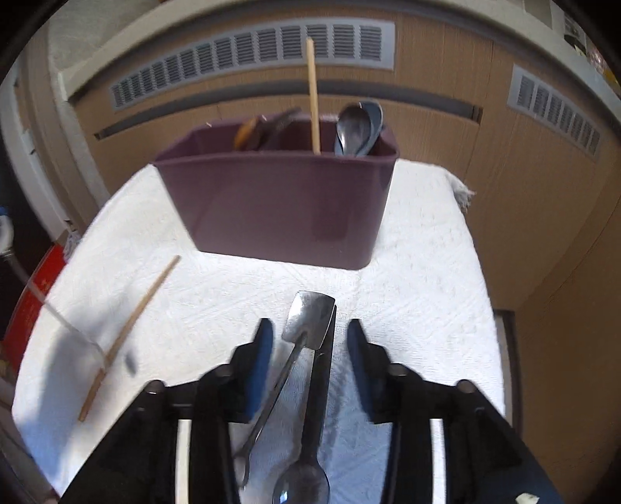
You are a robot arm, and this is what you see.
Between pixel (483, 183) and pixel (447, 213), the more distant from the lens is pixel (483, 183).
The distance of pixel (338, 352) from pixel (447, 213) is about 22 cm.
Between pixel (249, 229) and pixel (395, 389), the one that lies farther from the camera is pixel (249, 229).
